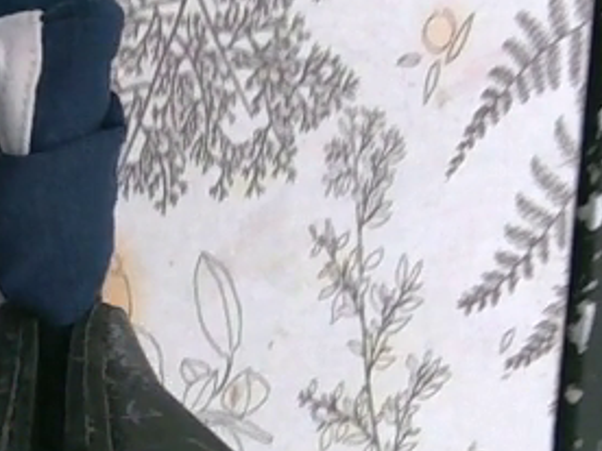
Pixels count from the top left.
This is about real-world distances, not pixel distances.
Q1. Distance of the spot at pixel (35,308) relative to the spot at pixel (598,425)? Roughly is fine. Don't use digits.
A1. fifteen centimetres

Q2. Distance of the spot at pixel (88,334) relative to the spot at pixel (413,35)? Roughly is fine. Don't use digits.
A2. ten centimetres

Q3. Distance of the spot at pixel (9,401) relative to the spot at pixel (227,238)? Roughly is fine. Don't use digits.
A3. eight centimetres

